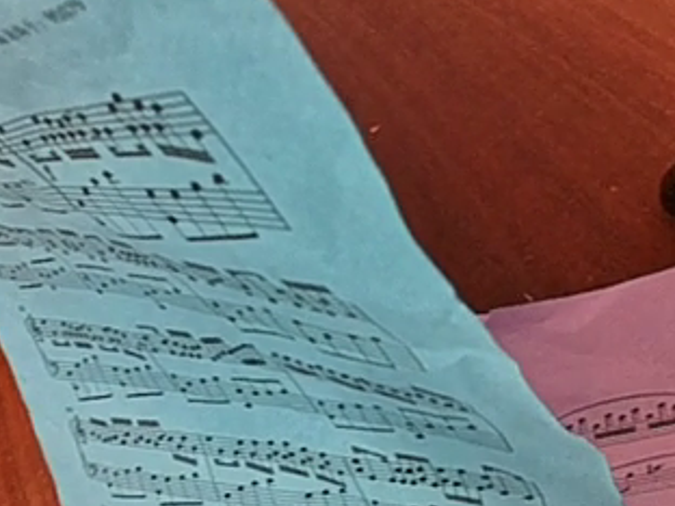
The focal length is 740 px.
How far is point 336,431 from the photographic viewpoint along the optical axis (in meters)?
0.206

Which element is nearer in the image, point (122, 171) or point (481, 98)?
point (122, 171)

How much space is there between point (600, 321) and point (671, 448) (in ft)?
0.177

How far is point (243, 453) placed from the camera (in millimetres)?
222

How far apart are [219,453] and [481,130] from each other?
18.0 centimetres

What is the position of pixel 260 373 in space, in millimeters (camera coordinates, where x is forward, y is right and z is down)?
(204, -22, 34)

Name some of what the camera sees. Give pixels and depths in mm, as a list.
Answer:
- cyan sheet (247, 379): 209 mm

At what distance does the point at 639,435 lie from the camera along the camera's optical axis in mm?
224

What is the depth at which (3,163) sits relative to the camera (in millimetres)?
170

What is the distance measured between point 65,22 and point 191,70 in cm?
2.6

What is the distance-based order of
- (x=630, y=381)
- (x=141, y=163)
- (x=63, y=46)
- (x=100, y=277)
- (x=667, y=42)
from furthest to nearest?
(x=667, y=42) > (x=630, y=381) > (x=100, y=277) > (x=141, y=163) > (x=63, y=46)

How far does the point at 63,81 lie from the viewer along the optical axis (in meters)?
0.140

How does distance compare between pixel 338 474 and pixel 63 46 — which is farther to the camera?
pixel 338 474

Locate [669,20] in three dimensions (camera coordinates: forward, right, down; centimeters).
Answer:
(30.3, 15.2, -10.7)

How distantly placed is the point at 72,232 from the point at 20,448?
0.208 metres

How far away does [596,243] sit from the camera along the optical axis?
10.50 inches

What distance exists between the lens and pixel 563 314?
0.257 m

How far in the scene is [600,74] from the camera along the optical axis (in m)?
0.304
